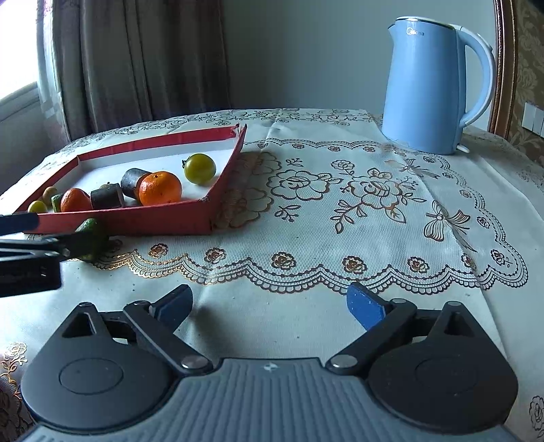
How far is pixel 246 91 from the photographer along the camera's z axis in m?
1.155

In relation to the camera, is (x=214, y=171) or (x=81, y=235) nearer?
(x=81, y=235)

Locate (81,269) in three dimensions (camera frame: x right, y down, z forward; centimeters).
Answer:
(-17.0, 3.9, 18.3)

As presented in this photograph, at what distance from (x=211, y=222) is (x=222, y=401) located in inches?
6.78

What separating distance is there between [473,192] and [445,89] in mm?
174

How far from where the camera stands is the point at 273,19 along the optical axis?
86.4cm

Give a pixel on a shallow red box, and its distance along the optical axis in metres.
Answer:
(230, 159), 0.252 metres

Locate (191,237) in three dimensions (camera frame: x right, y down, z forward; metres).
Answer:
(-0.065, 0.009, 0.208)

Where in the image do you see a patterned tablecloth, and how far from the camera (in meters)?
(357, 211), 0.227 meters

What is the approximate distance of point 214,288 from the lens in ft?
0.547

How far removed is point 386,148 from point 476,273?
249 mm

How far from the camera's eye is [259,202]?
0.801 ft

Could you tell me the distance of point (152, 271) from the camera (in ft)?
0.593

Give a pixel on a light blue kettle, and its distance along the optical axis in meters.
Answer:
(431, 85), 0.287 meters

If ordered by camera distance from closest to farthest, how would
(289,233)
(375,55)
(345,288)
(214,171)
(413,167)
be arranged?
(345,288) → (289,233) → (214,171) → (413,167) → (375,55)

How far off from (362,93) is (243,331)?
1032 mm

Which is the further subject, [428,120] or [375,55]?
[375,55]

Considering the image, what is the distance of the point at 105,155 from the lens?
1.167 feet

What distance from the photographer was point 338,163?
312mm

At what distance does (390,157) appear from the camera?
32.1cm
